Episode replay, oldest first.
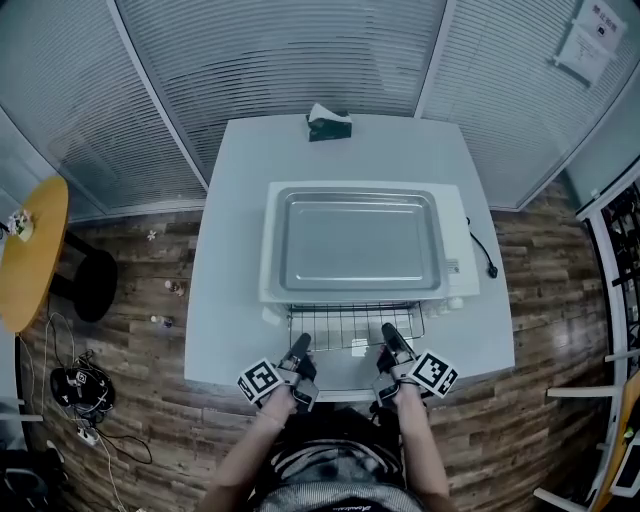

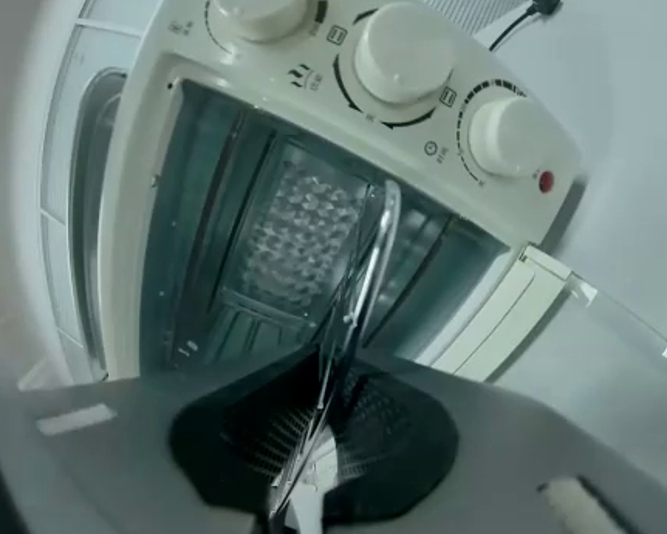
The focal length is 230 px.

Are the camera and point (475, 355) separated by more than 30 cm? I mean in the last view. no
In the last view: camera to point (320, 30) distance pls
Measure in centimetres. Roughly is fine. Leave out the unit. 6
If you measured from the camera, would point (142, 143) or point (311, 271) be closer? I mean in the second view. point (142, 143)
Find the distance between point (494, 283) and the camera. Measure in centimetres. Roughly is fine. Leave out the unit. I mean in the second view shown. 14
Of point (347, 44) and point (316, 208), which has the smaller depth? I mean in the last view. point (347, 44)
